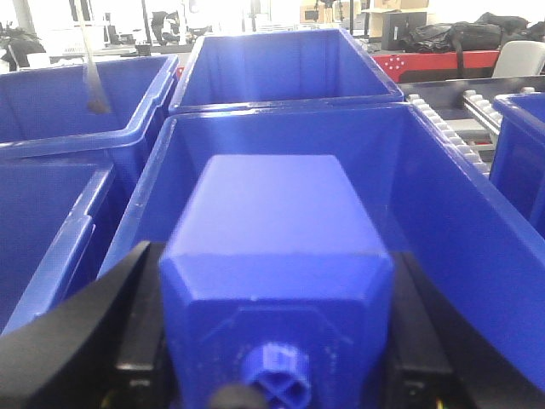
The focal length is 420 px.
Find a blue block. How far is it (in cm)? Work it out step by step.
Position in the image: (275, 259)
Endpoints: (163, 282), (391, 282)
Apparent size = 391 - 163 = 228 px
True size ~ 4.0 cm
Distance from the camera = focal length * true size / apparent size = 420 * 4.0 / 228 = 7.4 cm
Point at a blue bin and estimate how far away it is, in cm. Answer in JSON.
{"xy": [288, 68], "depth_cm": 100.9}
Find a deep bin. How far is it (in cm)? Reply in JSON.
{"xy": [432, 208], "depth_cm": 51.0}
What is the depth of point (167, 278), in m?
0.074
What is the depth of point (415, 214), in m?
0.560
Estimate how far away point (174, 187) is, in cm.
52.0
